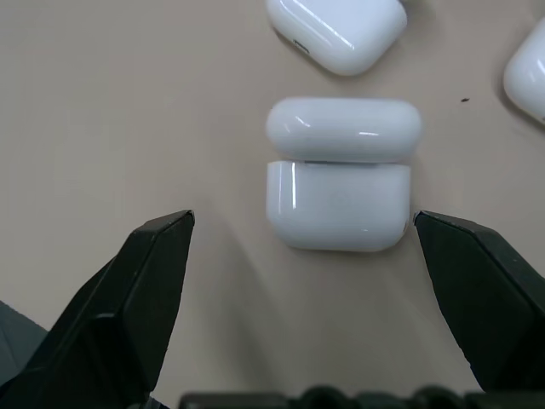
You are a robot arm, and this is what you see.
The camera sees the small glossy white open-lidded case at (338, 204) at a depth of 10.1 centimetres.
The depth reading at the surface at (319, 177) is 10.2 centimetres.
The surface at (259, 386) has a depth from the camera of 11.2 centimetres.
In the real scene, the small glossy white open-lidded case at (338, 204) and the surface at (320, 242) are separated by 1.3 centimetres, point to point.
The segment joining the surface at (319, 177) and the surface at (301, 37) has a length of 5.4 centimetres.
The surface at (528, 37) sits 10.9 centimetres from the camera.
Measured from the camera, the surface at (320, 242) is 10.4 centimetres away.
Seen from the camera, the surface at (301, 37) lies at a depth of 11.8 centimetres.
